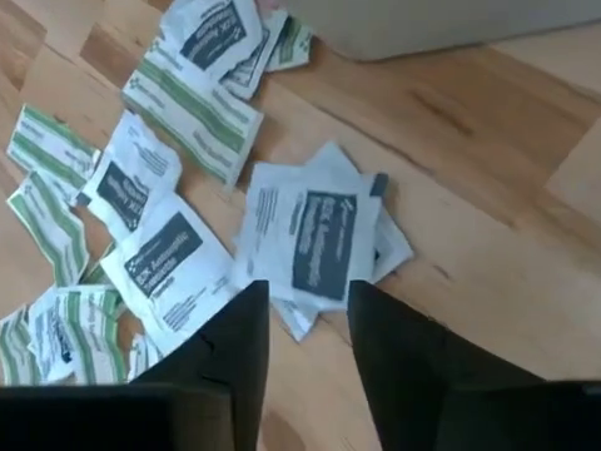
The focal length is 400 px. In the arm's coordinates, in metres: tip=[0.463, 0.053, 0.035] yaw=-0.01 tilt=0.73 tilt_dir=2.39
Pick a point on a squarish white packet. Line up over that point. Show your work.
Squarish white packet: pixel (314, 241)
Going straight down, the gripper lands at: (364, 289)
Gap right in the image ~ -0.018 m
Gap up in the image ~ 0.018 m
Image right, in the arm's axes = (cos(yaw), sin(yaw)) = (cos(-0.01), sin(-0.01)) = (1.000, -0.010)
Image up, in the arm's axes = (-sin(yaw), cos(yaw)) = (0.010, 1.000)
Move = gap right * image right + gap up * image up = -0.018 * (1.000, -0.010) + 0.018 * (0.010, 1.000) = (-0.018, 0.018) m
Target = tip + move = (0.463, 0.053) + (-0.018, 0.018) = (0.445, 0.071) m
Distance to move = sqrt((-0.018)**2 + 0.018**2) = 0.025 m
Lined up before the move (within 0.02 m)? 0.025 >= 0.02, so no
